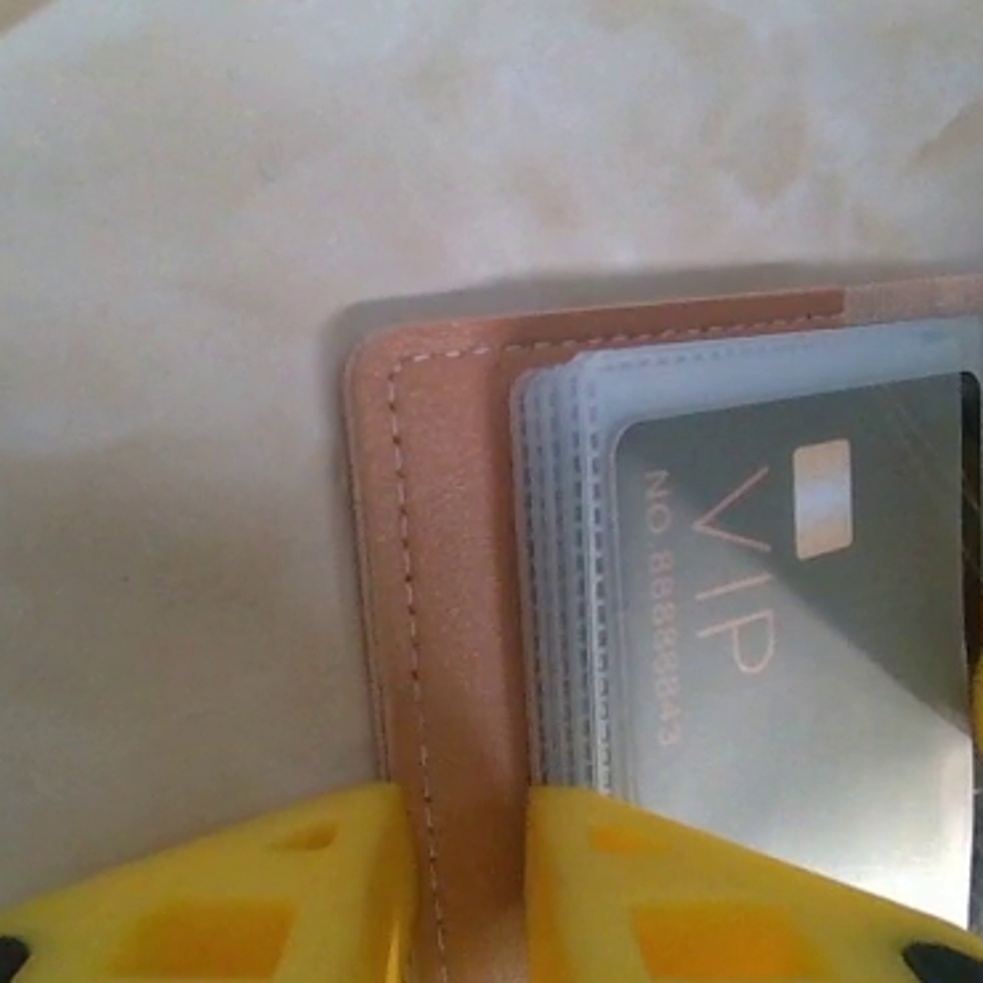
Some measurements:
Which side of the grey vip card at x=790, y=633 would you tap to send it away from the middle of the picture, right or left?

left

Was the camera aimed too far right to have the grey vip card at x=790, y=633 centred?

no

